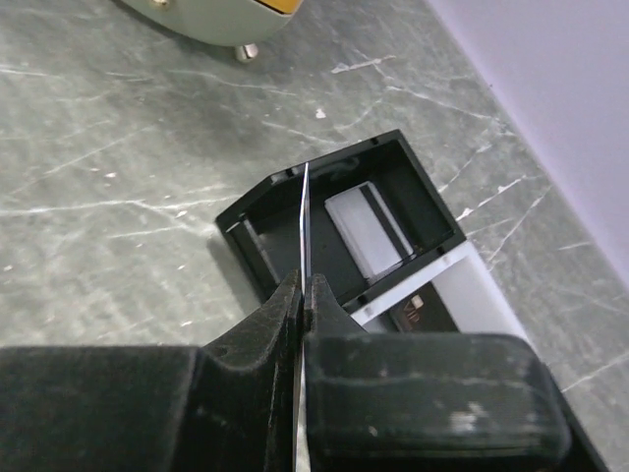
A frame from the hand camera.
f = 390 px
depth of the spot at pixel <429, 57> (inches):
20.8
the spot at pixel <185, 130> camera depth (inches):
14.5
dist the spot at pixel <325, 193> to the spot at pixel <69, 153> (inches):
9.0
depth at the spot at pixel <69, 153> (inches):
12.8
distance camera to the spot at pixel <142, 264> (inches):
12.5
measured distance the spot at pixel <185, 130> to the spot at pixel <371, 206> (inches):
7.7
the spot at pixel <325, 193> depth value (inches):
15.1
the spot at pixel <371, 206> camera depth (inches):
15.6
